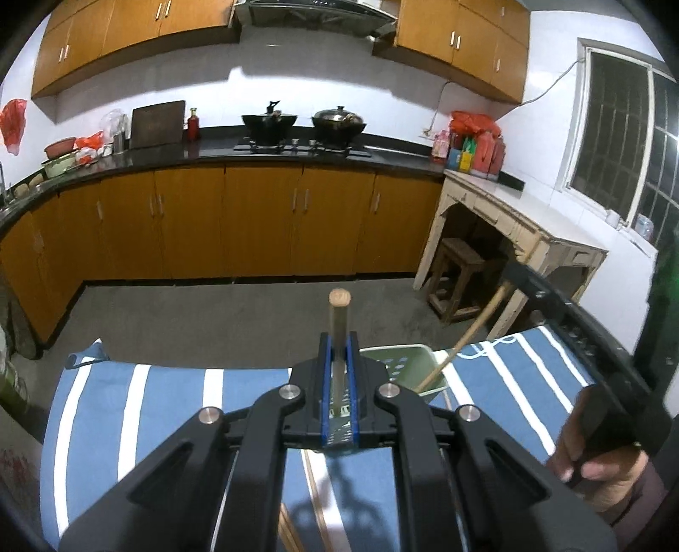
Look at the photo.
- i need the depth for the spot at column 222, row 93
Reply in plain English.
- In this image, the depth of the spot at column 222, row 93 is roughly 124.4 cm.
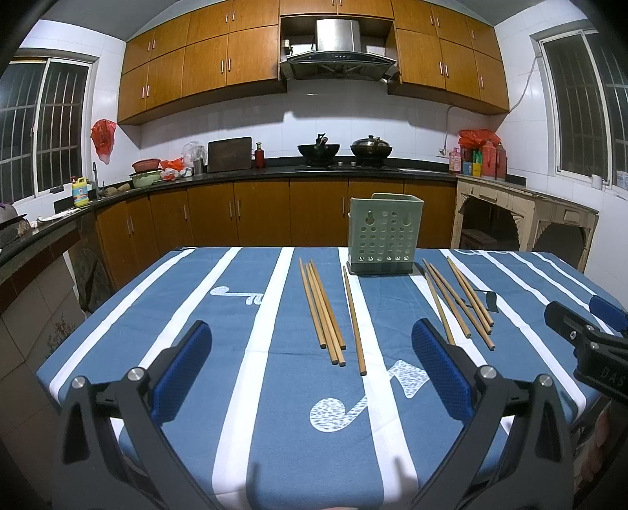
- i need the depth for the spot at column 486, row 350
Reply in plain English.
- In this image, the depth of the spot at column 486, row 350 is roughly 23.5 cm.
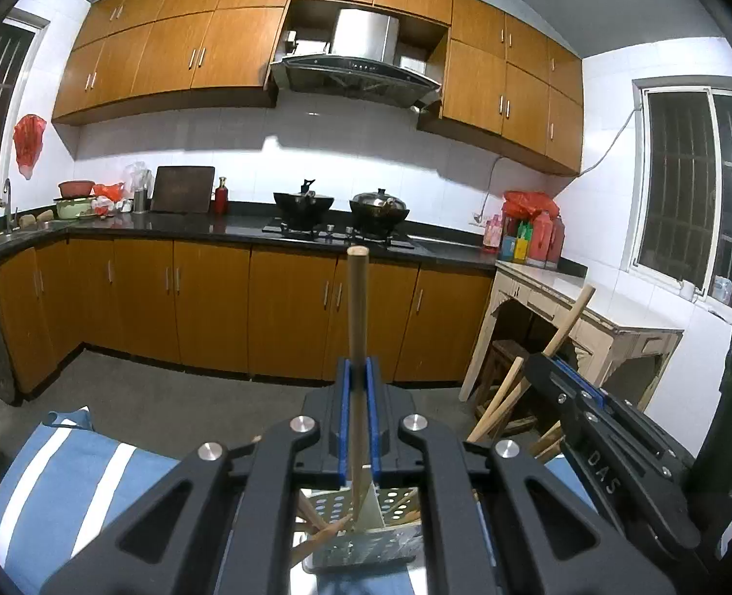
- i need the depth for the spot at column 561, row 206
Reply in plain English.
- In this image, the depth of the spot at column 561, row 206 is roughly 176.5 cm.
